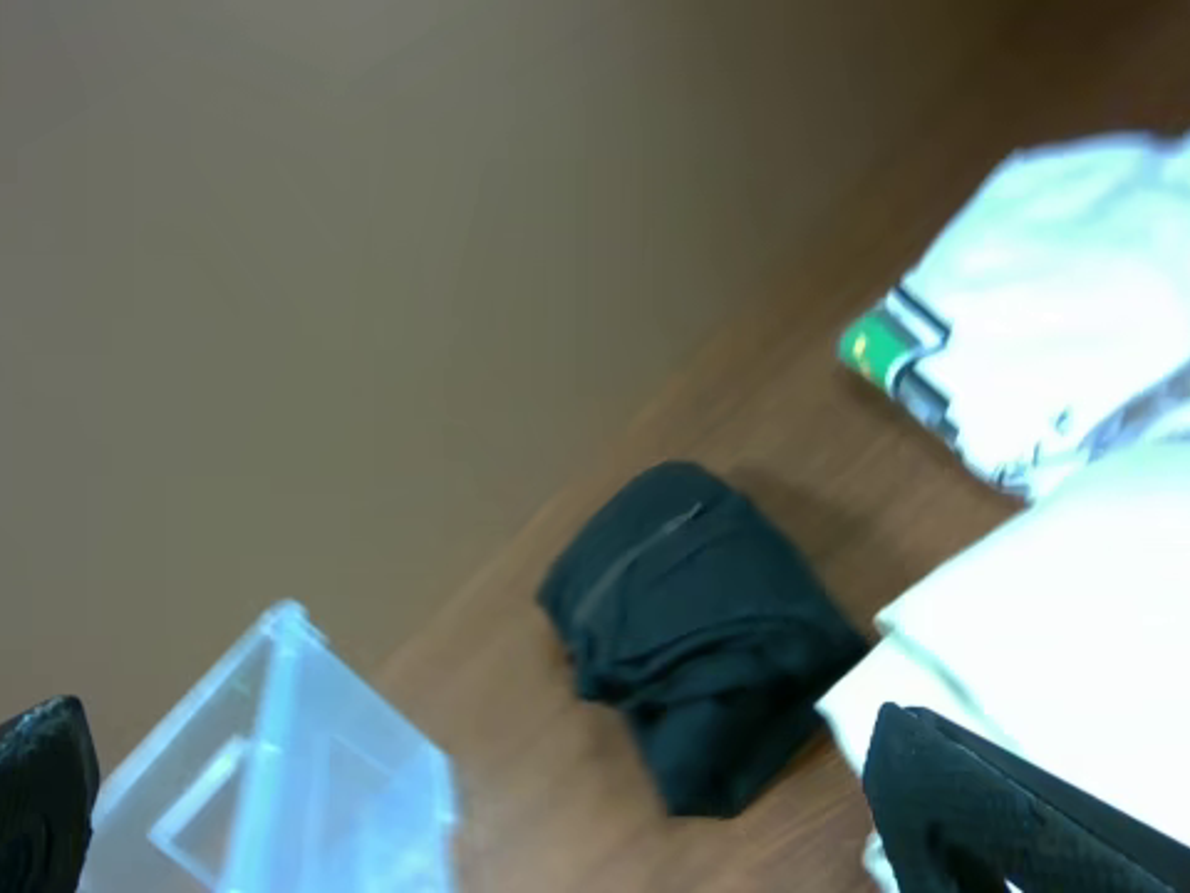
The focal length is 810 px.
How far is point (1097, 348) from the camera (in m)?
0.286
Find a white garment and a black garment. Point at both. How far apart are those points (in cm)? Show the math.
White garment: pixel (1094, 641), depth ≈ 19.7 cm
Black garment: pixel (710, 636), depth ≈ 29.4 cm
Gap across the image ≈ 7.4 cm
Depth gap = 29.4 - 19.7 = 9.7 cm
Distance = √(gap across the image² + depth gap²) = √(7.4² + 9.7²) = 12.2 cm
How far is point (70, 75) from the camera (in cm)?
49.3
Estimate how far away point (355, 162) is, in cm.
53.9
